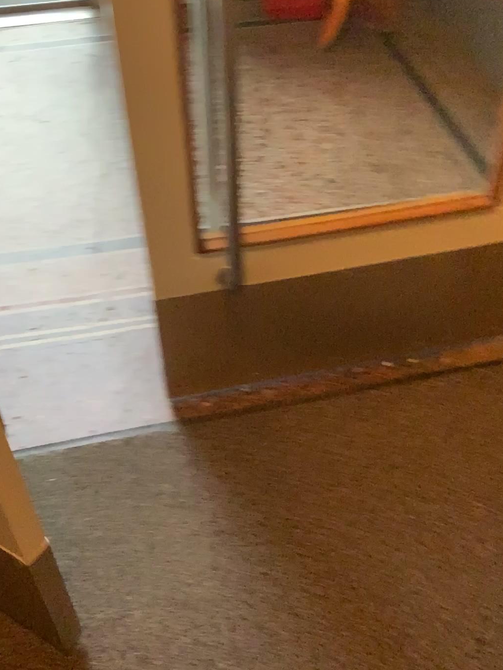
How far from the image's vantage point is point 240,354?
1816 mm

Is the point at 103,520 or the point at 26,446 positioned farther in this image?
the point at 26,446

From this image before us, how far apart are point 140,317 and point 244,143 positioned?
90 centimetres

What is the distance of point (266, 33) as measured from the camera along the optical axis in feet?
11.0

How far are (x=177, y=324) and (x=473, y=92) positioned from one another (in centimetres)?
174

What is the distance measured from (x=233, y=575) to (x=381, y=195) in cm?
139

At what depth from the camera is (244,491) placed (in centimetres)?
163

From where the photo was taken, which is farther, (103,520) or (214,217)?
(214,217)

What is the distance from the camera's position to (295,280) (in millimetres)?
1668

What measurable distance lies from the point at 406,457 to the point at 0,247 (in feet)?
4.30

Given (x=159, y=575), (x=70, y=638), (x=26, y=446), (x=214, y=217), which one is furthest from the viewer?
(x=214, y=217)

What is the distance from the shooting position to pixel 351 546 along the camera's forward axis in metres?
1.53

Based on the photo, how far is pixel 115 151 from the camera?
2.68 m

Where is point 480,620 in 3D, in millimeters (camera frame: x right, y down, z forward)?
(421, 524, 1408)

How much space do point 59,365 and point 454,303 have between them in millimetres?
963

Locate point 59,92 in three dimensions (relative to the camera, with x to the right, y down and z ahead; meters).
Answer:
(-0.72, -0.90, 3.00)

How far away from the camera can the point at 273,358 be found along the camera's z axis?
6.09 ft

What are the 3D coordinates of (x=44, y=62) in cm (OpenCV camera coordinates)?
(-82, -107, 319)

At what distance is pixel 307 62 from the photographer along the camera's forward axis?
3.15 meters

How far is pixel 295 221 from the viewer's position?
1.62 metres

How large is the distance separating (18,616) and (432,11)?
2810 millimetres

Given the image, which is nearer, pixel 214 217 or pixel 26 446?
pixel 26 446

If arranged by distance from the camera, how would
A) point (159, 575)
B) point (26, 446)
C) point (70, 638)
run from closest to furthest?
point (70, 638), point (159, 575), point (26, 446)
